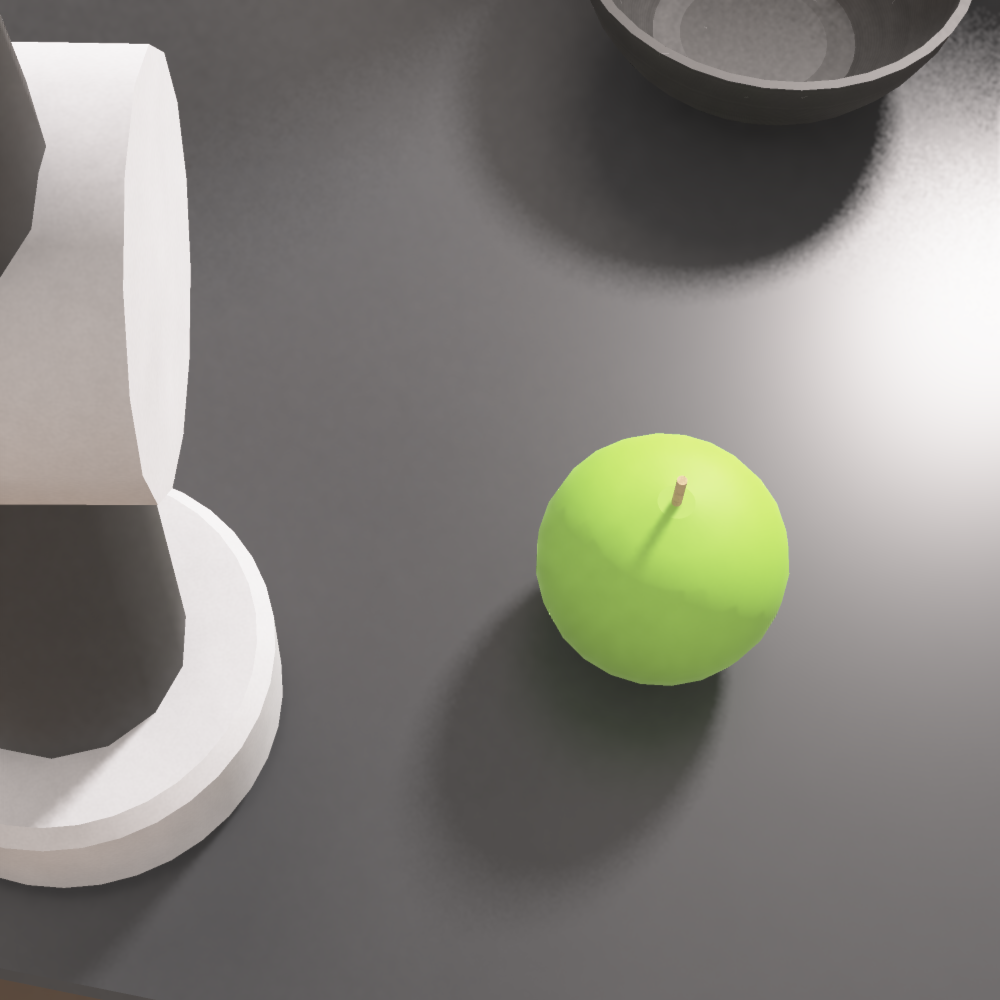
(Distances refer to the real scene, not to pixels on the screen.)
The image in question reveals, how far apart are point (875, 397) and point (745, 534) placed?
10.5 centimetres

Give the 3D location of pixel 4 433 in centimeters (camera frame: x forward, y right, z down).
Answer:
(26.7, -7.5, -1.0)

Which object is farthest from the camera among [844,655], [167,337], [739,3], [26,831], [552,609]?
[739,3]

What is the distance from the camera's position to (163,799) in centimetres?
39.9

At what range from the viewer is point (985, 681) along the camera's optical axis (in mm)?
459

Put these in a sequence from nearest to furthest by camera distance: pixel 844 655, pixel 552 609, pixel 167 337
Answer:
1. pixel 167 337
2. pixel 552 609
3. pixel 844 655

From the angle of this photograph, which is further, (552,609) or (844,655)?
(844,655)

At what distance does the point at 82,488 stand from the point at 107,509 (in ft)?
0.17

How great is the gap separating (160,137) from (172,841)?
0.19 m

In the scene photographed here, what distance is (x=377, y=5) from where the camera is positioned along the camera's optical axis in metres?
0.57

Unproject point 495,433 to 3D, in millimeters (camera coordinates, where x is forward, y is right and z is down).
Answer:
(490, -1, -18)

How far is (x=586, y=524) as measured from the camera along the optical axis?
16.48 inches

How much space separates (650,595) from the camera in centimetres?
41.1

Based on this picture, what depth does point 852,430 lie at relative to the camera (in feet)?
1.63

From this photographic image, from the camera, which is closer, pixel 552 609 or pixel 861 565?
pixel 552 609

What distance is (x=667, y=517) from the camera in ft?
1.36

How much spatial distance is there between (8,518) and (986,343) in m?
0.31

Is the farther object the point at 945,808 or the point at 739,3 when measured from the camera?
the point at 739,3

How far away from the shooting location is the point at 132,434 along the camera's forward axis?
268mm

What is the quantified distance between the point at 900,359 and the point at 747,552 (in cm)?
12.1

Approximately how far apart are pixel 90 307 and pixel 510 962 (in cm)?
22.1

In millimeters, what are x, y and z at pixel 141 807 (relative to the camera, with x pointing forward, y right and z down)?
(397, -80, 69)

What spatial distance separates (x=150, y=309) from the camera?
282 mm
